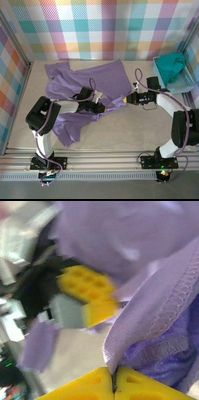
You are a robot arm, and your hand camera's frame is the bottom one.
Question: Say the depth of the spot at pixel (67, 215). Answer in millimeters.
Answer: 392 millimeters

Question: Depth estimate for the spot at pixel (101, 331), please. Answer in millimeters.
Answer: 303 millimeters

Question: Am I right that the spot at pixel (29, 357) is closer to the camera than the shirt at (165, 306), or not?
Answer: No

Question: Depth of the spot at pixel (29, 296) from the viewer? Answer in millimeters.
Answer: 215 millimeters

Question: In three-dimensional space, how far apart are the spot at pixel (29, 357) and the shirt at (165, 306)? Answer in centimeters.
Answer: 37.3 centimeters

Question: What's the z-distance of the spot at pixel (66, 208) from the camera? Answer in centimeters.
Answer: 39.7 centimeters

